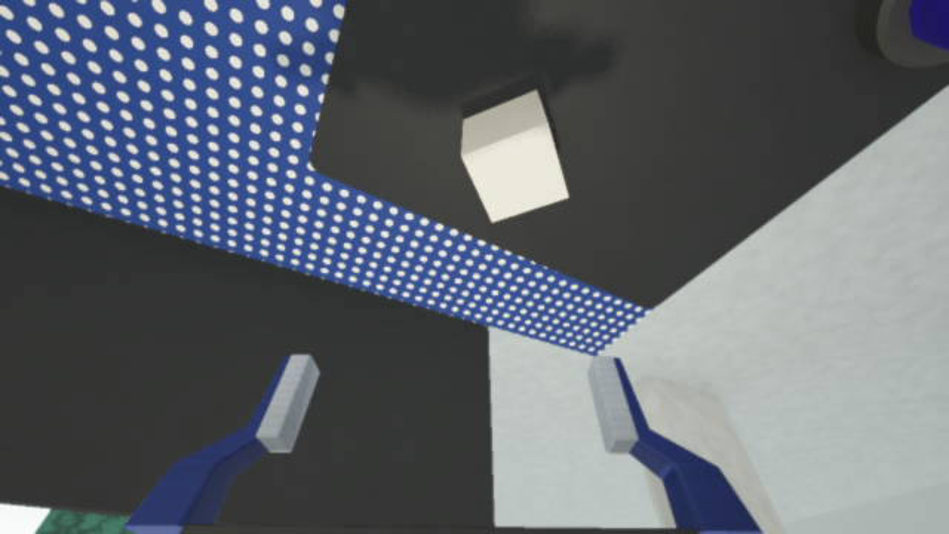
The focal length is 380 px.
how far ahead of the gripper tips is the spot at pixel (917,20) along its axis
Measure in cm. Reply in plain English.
Depth-wise, along the approach, the spot at pixel (917,20) lies in front of the fingers by 16.0 cm.
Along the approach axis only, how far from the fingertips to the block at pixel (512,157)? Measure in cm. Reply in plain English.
Along the tool axis, the block at pixel (512,157) sits beyond the tool tip by 13.2 cm.
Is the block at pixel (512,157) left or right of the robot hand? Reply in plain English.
From the hand's current position, the block at pixel (512,157) is to the right.
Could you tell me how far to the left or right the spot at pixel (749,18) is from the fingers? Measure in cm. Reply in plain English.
In the left-right direction, the spot at pixel (749,18) is displaced from the claw by 16.7 cm to the right.
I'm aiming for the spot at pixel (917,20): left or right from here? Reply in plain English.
Relative to the gripper, the spot at pixel (917,20) is on the right.
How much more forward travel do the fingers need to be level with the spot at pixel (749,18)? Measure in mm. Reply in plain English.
Moving straight along its axis, the tool tip reaches the level of the spot at pixel (749,18) after 184 mm.
